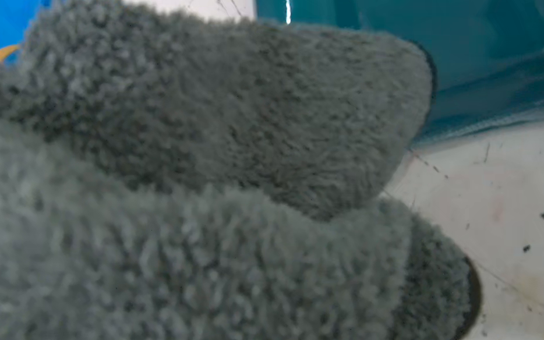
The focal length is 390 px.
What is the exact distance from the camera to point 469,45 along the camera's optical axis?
6.67 inches

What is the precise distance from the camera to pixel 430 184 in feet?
0.624

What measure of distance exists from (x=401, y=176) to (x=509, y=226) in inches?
1.77

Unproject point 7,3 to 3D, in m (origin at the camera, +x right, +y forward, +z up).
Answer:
(-0.179, 0.254, 0.105)

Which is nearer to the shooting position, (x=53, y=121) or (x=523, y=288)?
(x=53, y=121)

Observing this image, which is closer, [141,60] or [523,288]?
[141,60]

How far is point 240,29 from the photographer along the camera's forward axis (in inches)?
2.97

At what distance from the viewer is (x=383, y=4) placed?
0.180 m

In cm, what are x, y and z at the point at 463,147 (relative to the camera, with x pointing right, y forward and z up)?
(8.0, 18.9, 0.7)

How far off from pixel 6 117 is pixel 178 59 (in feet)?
0.090

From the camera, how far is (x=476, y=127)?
178mm

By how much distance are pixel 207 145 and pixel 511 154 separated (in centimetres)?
15.7

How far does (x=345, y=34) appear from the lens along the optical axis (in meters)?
0.090

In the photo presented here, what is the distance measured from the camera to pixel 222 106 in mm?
71

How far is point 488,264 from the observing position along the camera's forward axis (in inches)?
7.01

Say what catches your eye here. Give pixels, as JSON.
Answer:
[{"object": "bunched grey cloth", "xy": [180, 279]}]
